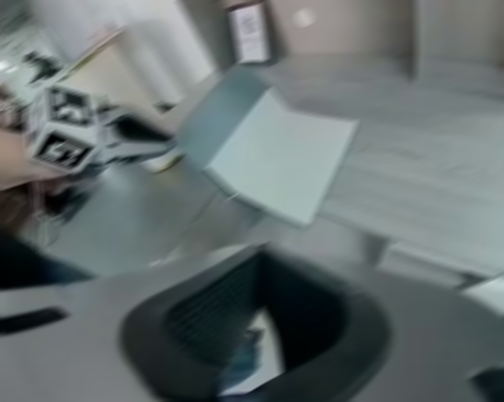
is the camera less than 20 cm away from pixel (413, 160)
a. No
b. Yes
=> a. No
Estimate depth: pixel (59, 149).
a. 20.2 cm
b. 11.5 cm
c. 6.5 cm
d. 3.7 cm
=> a. 20.2 cm
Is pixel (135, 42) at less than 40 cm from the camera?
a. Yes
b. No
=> b. No
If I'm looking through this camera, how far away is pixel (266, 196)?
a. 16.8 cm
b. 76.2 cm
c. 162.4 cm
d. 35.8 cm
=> d. 35.8 cm
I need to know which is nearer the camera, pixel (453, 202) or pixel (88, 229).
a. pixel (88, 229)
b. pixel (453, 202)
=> b. pixel (453, 202)
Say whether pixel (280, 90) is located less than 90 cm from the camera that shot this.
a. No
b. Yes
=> b. Yes
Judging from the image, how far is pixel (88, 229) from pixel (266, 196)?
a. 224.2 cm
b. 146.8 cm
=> b. 146.8 cm
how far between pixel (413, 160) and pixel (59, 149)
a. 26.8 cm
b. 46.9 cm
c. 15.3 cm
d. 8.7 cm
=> b. 46.9 cm
